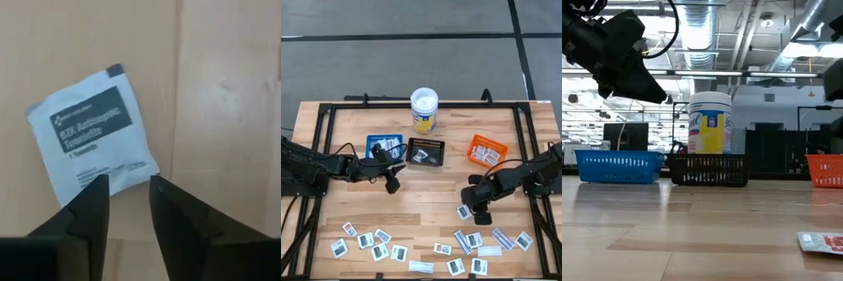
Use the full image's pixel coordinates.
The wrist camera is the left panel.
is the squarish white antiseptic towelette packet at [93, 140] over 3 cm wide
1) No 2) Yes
2) Yes
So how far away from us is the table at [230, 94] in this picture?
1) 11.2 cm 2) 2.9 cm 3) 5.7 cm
1) 11.2 cm
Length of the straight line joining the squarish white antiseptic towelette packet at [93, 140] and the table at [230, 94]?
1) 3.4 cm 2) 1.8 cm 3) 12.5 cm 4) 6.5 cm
4) 6.5 cm
